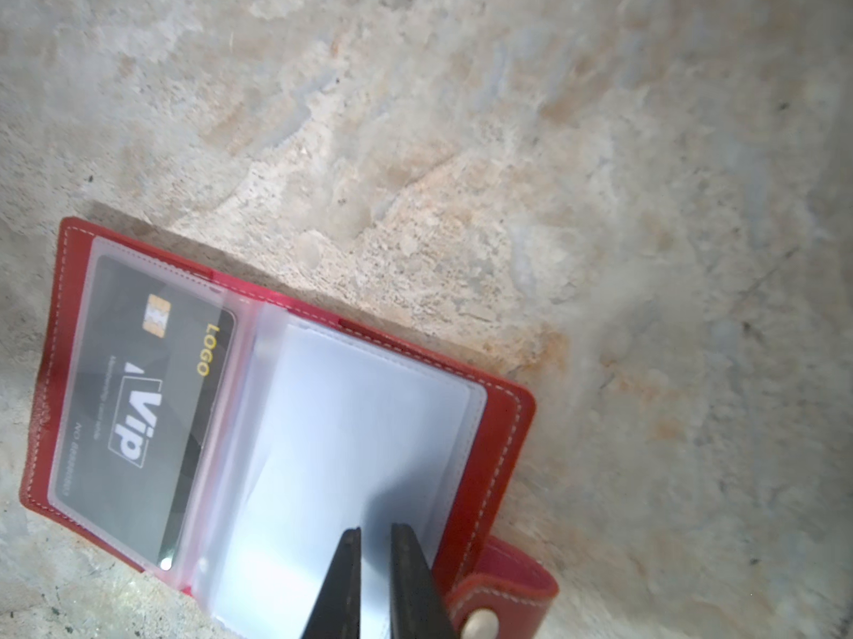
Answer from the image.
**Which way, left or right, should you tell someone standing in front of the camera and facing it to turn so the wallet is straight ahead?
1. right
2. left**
1

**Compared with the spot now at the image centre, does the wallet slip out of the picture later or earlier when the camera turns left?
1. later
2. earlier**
1

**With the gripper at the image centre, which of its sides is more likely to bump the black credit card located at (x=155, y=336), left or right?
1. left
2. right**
1

